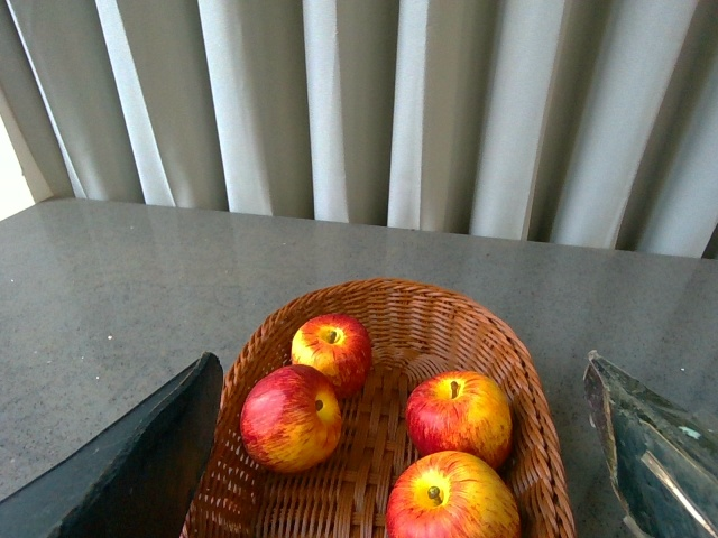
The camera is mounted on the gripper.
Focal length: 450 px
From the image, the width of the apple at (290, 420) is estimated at 7 cm.
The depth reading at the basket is 44 cm.
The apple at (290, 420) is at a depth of 29 cm.
